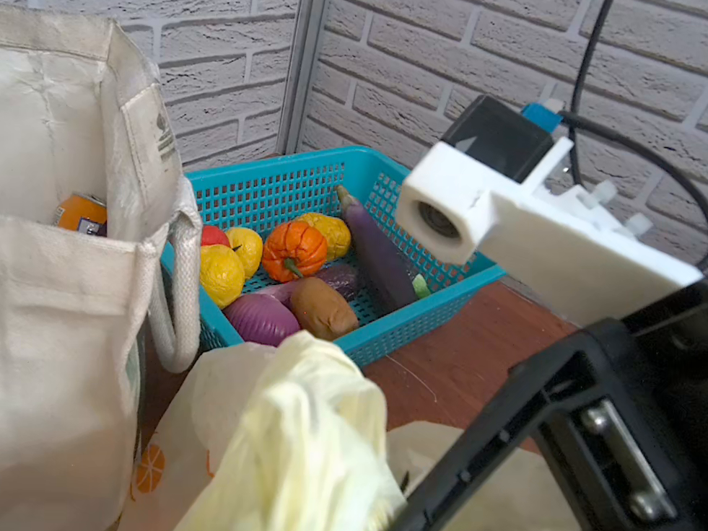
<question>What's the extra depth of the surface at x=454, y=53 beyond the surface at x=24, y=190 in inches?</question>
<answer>Estimated 10.7 in.</answer>
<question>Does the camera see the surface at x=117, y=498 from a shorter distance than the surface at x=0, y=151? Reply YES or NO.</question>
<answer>YES</answer>
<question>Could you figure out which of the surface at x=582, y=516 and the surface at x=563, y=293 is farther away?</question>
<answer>That's the surface at x=563, y=293.</answer>
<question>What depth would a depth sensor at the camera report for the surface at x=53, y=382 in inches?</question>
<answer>It's roughly 8.4 in from the lens.</answer>
